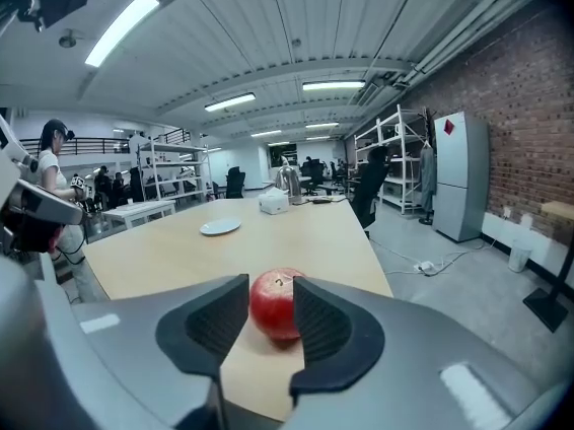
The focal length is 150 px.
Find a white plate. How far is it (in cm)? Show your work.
Pixel: (216, 227)
Endpoints: (201, 231), (240, 221)
Size in the image = sqrt((240 - 201)**2 + (231 - 221)**2) = 40 px
Physical size ~ 14.9 cm
Depth = focal length * physical size / size in the image = 150 * 14.9 / 40 = 55.9 cm
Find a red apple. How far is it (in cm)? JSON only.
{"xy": [270, 294], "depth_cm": 13.6}
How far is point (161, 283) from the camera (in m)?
0.247
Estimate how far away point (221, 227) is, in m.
0.538
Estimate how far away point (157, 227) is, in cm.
61.4
